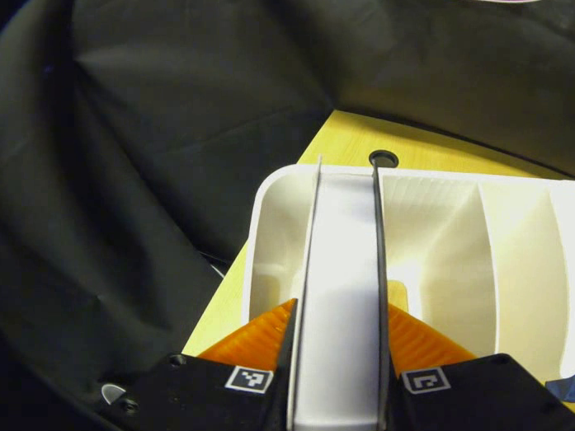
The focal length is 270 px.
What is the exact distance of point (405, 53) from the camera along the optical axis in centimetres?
27.9

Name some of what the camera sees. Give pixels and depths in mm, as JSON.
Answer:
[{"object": "book", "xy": [338, 318], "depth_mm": 111}, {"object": "white bookshelf", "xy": [520, 252], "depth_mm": 186}, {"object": "yellow table", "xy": [338, 136], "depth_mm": 470}]

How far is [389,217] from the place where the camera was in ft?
0.69

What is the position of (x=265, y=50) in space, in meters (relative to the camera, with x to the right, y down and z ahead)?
(-0.050, -0.297, 0.349)

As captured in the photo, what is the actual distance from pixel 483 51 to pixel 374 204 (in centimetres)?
30.6

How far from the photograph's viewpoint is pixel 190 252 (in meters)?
0.50

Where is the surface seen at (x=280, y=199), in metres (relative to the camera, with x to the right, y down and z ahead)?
(-0.005, -0.013, 0.190)

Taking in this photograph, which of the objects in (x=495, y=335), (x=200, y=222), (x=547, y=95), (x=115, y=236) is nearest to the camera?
(x=495, y=335)

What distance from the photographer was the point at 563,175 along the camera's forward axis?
31.6 centimetres

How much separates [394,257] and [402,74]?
30.8cm

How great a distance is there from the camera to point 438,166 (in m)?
0.41

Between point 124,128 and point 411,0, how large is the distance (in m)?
0.46

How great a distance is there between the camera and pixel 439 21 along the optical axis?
20.0 cm

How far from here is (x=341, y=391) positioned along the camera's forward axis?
84mm

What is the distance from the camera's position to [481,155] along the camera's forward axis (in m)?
0.40

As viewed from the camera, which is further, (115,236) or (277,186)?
(115,236)

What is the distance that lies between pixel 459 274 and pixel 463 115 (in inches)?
12.71

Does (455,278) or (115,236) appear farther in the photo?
(115,236)
